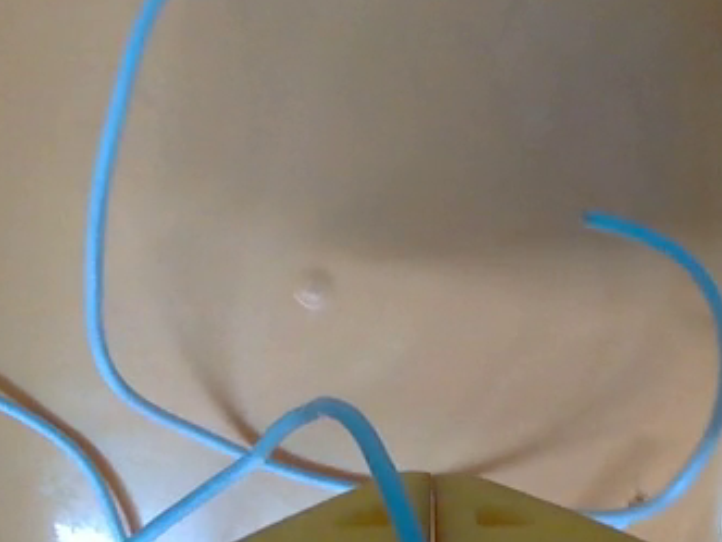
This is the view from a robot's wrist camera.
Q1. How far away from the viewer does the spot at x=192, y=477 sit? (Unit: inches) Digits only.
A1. 5.3

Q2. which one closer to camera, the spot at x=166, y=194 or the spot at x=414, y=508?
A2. spot at x=414, y=508

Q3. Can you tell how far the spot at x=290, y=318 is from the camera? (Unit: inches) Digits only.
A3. 5.0

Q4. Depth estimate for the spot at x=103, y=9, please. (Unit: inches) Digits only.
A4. 4.6

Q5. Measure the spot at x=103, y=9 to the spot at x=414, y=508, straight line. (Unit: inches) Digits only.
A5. 3.1

